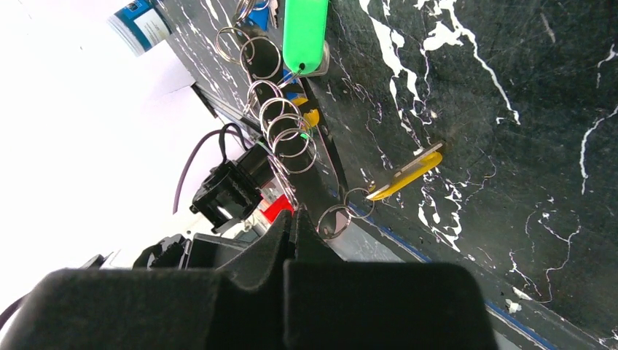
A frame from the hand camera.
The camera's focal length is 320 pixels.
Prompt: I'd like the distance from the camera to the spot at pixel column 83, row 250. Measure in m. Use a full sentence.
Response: Relative to the camera, the spot at pixel column 83, row 250 sits at a depth of 0.710 metres.

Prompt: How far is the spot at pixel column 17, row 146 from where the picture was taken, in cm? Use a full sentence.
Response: The distance from the camera to the spot at pixel column 17, row 146 is 56.2 centimetres.

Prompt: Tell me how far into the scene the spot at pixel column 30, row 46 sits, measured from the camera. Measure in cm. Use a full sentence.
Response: The distance from the camera to the spot at pixel column 30, row 46 is 51.4 centimetres.

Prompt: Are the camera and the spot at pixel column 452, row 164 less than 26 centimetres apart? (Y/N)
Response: Y

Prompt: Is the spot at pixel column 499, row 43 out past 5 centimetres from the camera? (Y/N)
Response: Y

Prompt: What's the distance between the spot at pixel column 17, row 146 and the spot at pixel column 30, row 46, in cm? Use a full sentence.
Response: As the crow flies, the spot at pixel column 17, row 146 to the spot at pixel column 30, row 46 is 17.9 centimetres.

